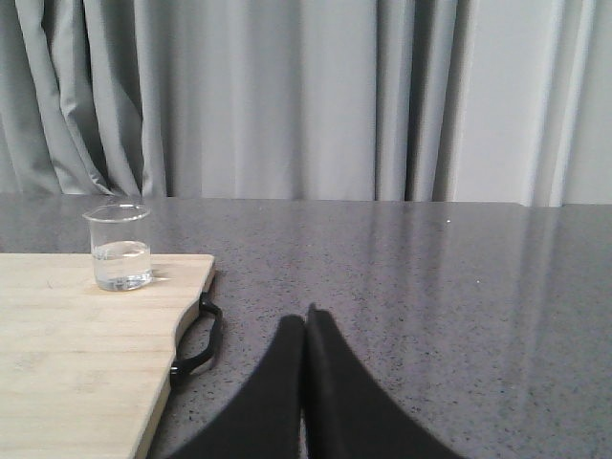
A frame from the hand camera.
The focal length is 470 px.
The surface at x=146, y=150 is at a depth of 75 centimeters.
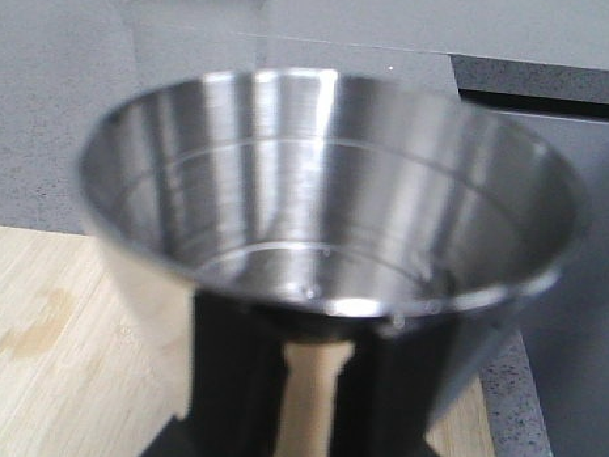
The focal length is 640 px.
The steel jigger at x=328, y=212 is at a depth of 14 centimeters.
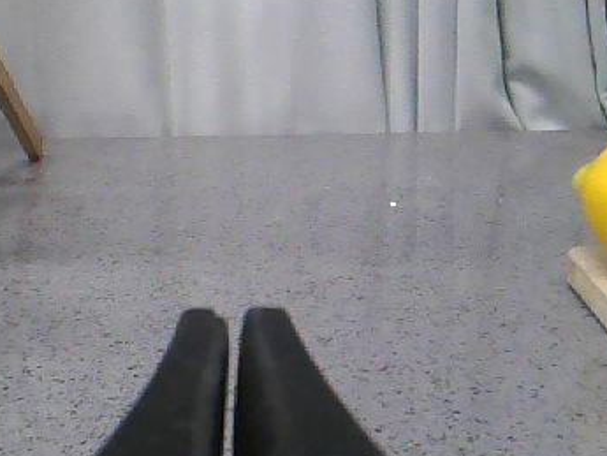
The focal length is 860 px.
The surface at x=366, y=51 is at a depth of 76 centimeters.
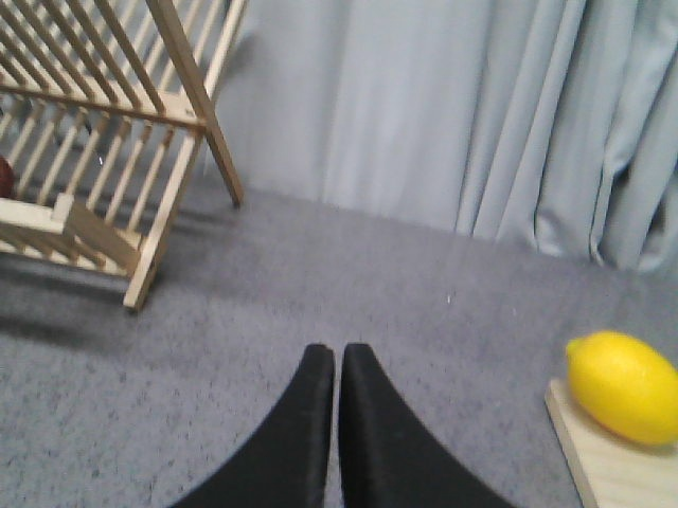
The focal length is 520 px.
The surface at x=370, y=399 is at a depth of 9 centimeters.
